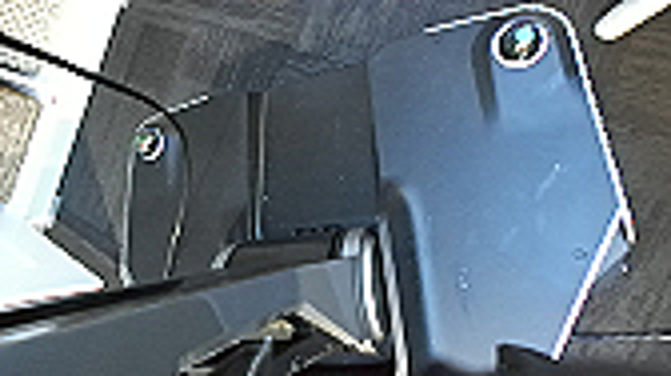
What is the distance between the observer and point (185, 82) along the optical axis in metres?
0.927

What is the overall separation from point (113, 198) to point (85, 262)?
0.184 m

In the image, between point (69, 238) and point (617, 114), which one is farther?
point (69, 238)

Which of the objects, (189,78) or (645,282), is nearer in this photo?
(645,282)

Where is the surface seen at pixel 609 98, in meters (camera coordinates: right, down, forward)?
(0.514, -0.169, 0.628)

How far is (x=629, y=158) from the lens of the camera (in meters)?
0.617

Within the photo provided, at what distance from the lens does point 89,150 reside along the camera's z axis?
3.375 ft

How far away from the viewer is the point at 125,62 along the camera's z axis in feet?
3.307

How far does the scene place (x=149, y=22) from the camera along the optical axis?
0.988 metres

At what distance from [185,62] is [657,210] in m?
1.078

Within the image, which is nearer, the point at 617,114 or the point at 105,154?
the point at 617,114

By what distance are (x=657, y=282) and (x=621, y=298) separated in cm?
6.1

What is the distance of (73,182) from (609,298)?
4.459ft

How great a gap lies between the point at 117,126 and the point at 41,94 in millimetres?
193

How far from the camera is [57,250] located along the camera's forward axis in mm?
920

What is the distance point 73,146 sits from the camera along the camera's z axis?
1.049 meters

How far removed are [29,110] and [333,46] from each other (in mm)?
817

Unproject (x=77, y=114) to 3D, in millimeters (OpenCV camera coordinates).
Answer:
(-723, -224, 1009)

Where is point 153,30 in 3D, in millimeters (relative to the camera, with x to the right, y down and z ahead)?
(-487, -455, 981)

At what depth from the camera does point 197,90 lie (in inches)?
35.81

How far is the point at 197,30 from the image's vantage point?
0.928 m
